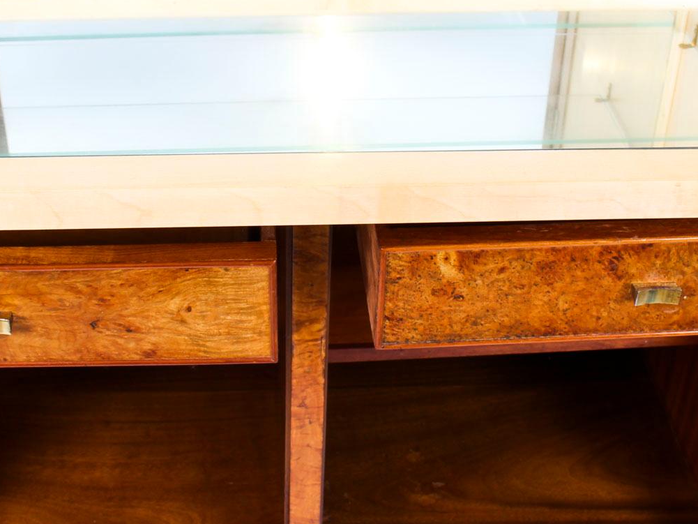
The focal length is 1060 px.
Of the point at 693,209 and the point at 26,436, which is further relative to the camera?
the point at 26,436

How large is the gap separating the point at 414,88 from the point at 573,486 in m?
0.53

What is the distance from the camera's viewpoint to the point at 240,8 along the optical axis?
2.53ft

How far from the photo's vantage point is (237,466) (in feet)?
3.55

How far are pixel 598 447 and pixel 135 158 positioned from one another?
2.27 ft

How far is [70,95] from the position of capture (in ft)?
2.36

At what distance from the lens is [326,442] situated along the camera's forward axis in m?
1.12

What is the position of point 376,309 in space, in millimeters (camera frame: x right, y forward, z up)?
(17, 670, -30)

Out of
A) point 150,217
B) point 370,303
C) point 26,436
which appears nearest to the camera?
point 150,217

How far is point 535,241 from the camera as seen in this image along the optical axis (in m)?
0.65

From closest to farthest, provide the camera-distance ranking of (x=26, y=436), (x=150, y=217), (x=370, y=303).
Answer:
(x=150, y=217)
(x=370, y=303)
(x=26, y=436)

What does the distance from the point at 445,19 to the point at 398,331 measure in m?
0.25

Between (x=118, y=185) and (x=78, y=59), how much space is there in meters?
0.21

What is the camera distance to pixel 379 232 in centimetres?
65

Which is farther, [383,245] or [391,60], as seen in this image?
[391,60]

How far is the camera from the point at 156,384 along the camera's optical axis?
1.18 metres

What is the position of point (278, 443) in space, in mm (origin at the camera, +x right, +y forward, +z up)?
(-74, 1113, -189)

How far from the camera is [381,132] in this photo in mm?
672

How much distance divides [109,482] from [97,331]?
437mm

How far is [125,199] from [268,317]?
13 centimetres

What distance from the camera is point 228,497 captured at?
1047 millimetres

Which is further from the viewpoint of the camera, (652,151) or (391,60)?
(391,60)

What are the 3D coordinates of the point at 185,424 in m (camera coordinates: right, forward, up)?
(-0.18, 1.13, -0.17)
